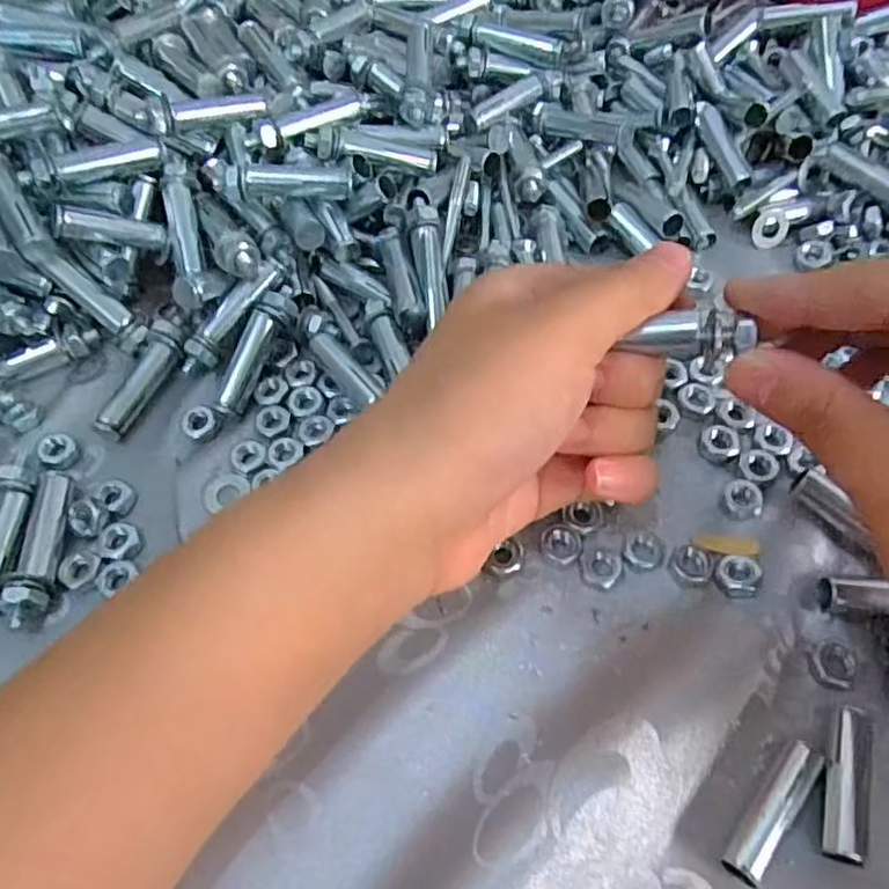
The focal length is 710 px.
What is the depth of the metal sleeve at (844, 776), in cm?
19.4
